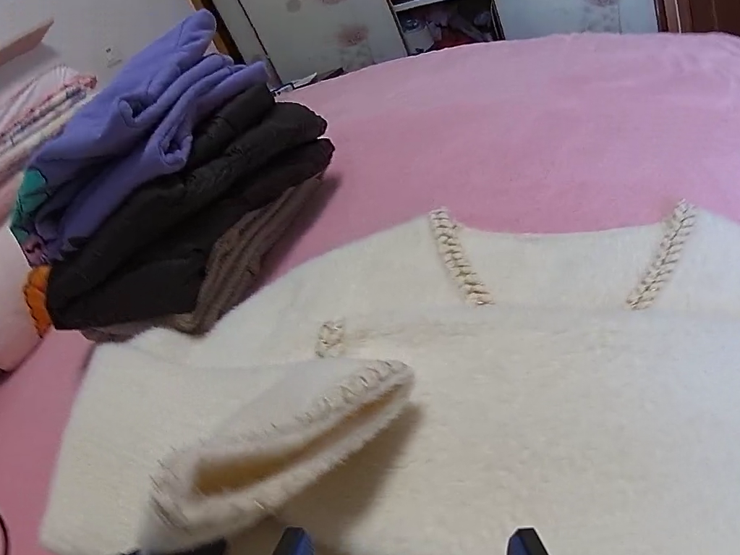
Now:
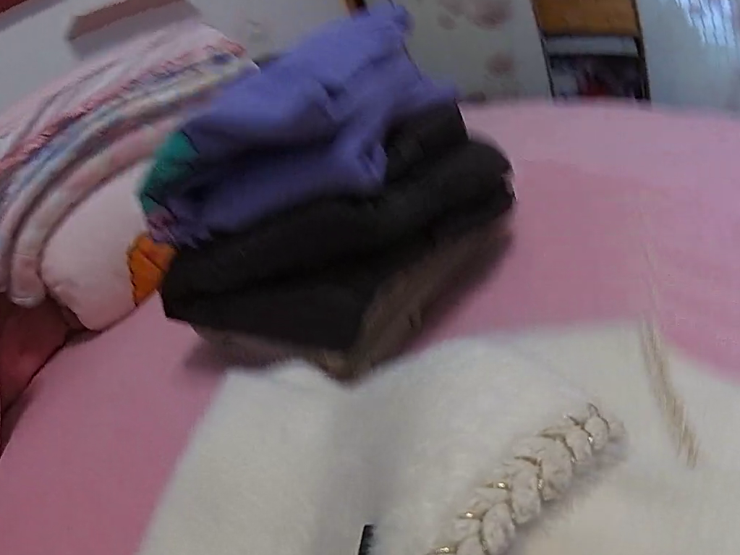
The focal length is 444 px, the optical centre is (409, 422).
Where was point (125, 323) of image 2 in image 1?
[34, 356]
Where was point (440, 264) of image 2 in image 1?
[267, 219]
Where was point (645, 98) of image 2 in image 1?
[500, 36]
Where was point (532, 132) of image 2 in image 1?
[373, 90]
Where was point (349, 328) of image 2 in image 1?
[191, 290]
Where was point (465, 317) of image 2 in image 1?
[291, 256]
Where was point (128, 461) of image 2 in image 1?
[46, 460]
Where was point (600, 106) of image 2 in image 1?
[444, 52]
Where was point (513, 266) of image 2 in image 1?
[335, 204]
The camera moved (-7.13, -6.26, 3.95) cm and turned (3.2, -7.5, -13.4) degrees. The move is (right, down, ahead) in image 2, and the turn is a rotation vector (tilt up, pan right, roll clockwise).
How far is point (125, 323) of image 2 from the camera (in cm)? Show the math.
In image 1: (34, 356)
Lens distortion: too large to triangulate
Estimated depth ≈ 63.9 cm
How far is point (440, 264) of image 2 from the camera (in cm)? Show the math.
In image 1: (267, 219)
Lens distortion: too large to triangulate
Estimated depth ≈ 39.3 cm
